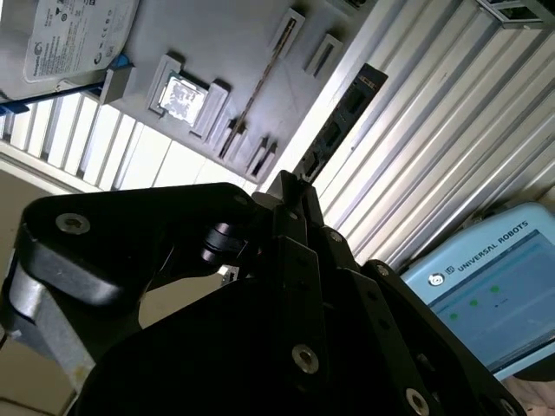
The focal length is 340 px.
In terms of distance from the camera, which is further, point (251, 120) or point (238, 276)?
point (251, 120)

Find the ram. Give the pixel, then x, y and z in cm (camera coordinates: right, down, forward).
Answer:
[257,87], at (-1.7, -11.0, 31.5)

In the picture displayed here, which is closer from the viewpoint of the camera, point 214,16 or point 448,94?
point 214,16

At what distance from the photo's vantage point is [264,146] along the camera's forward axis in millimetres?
340

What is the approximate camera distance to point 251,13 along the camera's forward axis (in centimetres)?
28.6

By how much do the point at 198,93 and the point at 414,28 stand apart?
197 millimetres

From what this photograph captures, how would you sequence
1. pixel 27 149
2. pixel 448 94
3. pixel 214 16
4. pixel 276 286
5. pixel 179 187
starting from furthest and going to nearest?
pixel 27 149 → pixel 448 94 → pixel 214 16 → pixel 179 187 → pixel 276 286

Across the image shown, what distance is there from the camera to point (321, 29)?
289 millimetres

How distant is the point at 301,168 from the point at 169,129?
21.9cm

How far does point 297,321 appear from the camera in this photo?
70 mm

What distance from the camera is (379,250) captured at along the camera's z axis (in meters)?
0.402

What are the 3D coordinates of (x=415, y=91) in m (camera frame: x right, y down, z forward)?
(0.129, -0.107, 0.316)

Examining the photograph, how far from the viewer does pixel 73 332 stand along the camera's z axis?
0.063 meters

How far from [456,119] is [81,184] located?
40.0cm

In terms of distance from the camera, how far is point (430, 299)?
1.258 ft

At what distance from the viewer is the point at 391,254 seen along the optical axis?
0.403 meters

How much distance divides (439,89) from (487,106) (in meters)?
0.050

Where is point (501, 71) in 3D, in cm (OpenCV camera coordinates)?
(20.2, -12.2, 30.4)
